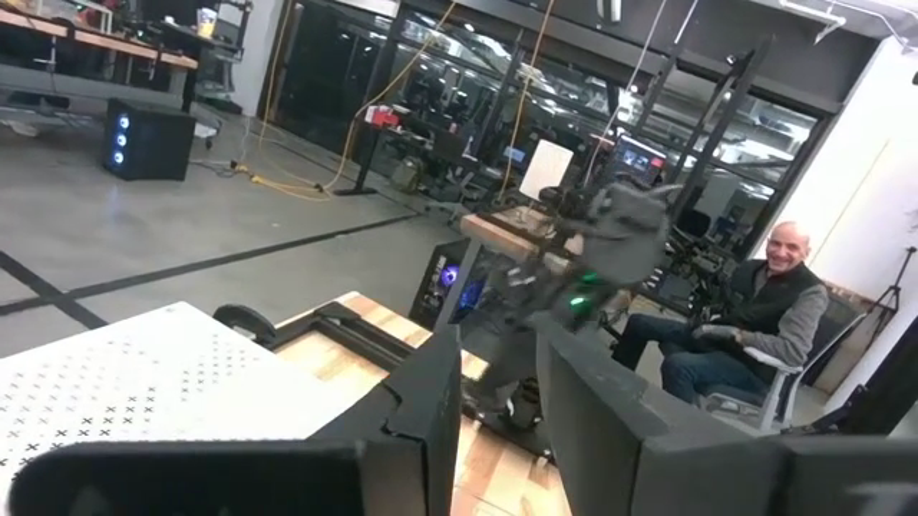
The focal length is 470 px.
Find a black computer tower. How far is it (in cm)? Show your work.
Position in the image: (151, 138)
Edge pixels: (141, 179), (153, 104)
Span in the image = sqrt((153 - 141)^2 + (179 - 104)^2) = 76 px
Physical span ≈ 53.8 cm
Distance = focal length * physical span / span in the image = 470 * 53.8 / 76 = 332.7 cm
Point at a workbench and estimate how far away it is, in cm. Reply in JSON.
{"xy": [86, 36], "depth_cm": 289.8}
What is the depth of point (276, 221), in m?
3.551
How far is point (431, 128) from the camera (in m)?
4.642
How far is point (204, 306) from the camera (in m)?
2.239
